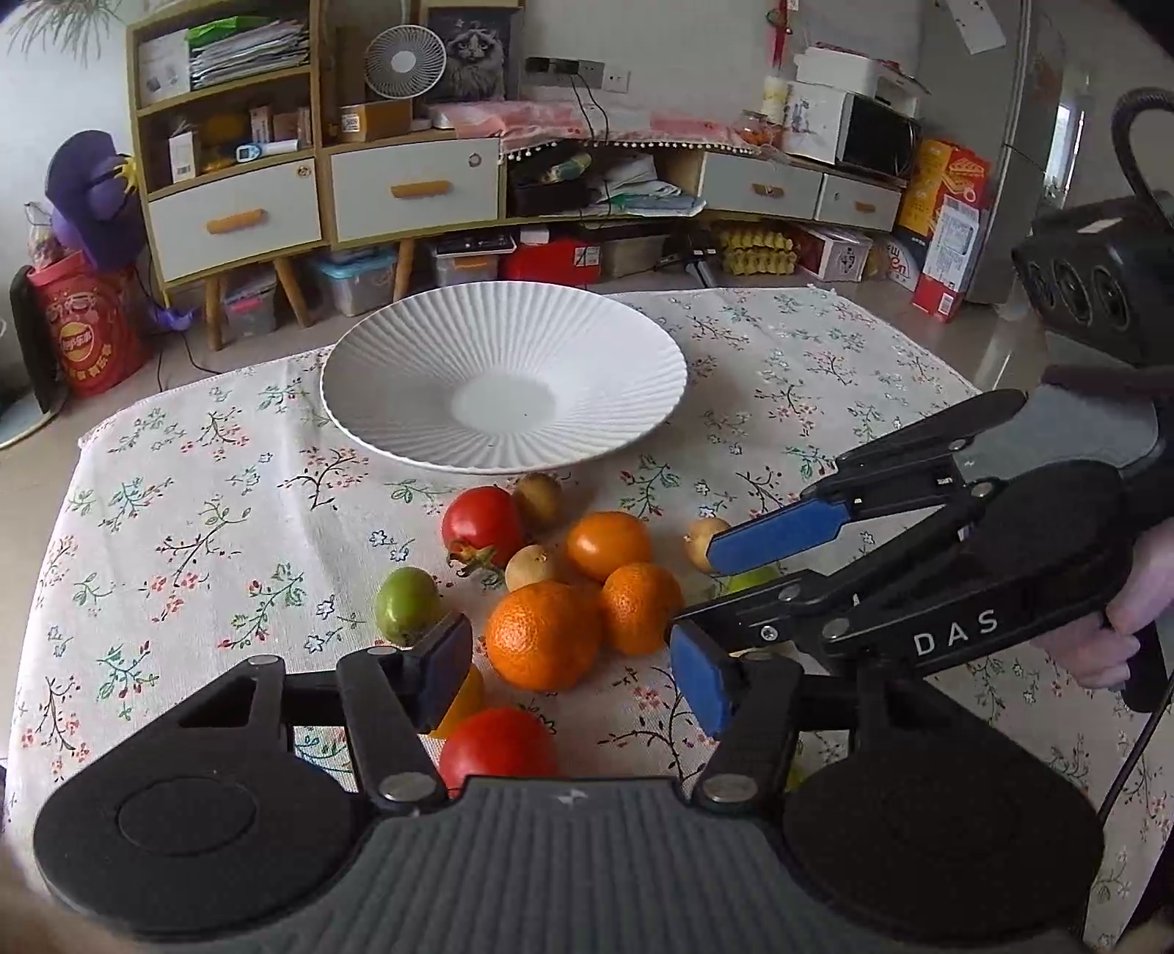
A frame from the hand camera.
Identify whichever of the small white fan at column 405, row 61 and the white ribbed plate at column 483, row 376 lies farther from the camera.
the small white fan
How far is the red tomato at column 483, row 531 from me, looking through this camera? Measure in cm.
23.1cm
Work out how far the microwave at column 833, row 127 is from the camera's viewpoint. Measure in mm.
1232mm
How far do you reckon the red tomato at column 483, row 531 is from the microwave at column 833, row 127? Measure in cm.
174.3cm
